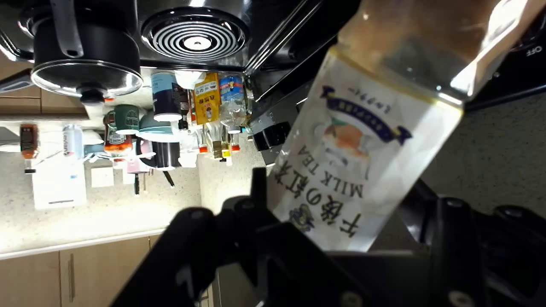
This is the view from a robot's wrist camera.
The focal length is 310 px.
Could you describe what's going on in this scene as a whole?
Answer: A dark gripper is in front of a labelled drink bottle in a kitchen, seen from a tilted or upside-down angle. Behind it are a stove with a coil burner and dark cookware, and a pale counter crowded with bottles, containers and other small items. Light wooden cabinets show at the lower left.
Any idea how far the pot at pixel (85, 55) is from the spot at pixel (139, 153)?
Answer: As the crow flies, the pot at pixel (85, 55) to the spot at pixel (139, 153) is 91.9 cm.
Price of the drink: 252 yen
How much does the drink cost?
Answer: 252 yen
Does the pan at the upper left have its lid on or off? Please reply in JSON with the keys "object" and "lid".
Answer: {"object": "pan", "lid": "on"}
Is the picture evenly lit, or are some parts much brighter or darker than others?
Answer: It's uneven, with a bright patch of counter at the lower left and very dark areas around the gripper and stove.
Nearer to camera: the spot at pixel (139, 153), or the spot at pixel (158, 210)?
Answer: Of the spot at pixel (139, 153) and the spot at pixel (158, 210), nearest the camera position is the spot at pixel (139, 153).
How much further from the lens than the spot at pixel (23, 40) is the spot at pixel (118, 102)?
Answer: The depth of the spot at pixel (118, 102) exceeds that of the spot at pixel (23, 40) by 58.1 cm.
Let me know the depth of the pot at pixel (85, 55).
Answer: Measured from the camera, the pot at pixel (85, 55) is 52.8 cm away.
